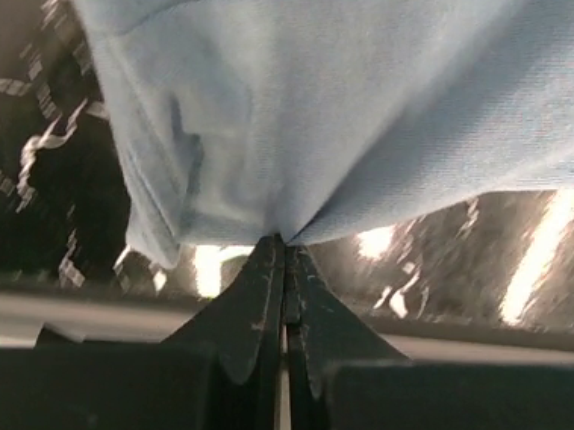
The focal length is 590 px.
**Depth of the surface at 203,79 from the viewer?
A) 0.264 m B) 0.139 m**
B

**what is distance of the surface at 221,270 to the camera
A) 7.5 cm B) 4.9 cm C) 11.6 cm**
C

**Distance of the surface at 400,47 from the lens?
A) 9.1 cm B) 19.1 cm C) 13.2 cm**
C

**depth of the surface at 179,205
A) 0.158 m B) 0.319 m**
A

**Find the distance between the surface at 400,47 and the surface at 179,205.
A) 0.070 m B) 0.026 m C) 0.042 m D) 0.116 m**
A

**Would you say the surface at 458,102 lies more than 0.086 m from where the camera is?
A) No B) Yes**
B

